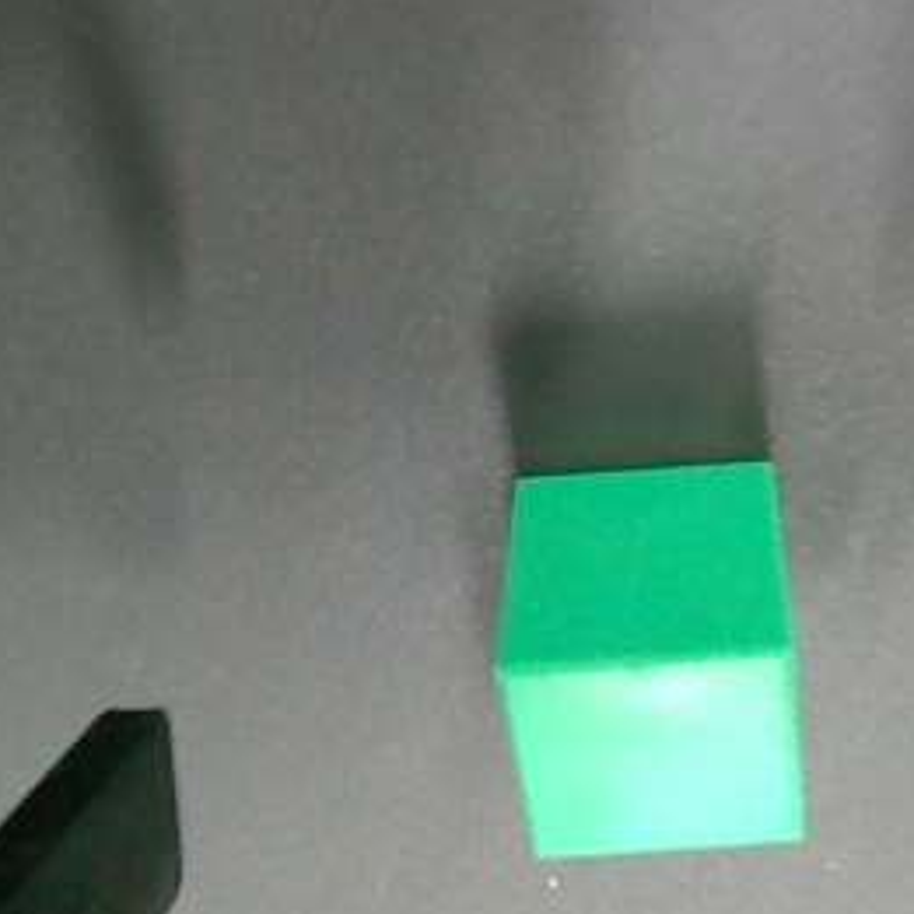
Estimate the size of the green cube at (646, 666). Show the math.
Physical size ≈ 4.8 cm
Endpoints: (633, 469), (660, 850)
Apparent size = √((660 − 633)² + (850 − 469)²) = 382 px
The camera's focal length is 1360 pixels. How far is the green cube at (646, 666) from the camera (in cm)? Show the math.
Distance from the camera = focal length × physical size / apparent size = 1360 × 4.8 / 382 = 17.1 cm
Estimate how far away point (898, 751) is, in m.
0.213
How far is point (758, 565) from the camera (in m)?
0.167
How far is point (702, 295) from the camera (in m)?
0.169
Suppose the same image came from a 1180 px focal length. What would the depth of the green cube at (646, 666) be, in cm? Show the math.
Distance from the camera = focal length × physical size / apparent size = 1180 × 4.8 / 382 = 14.8 cm
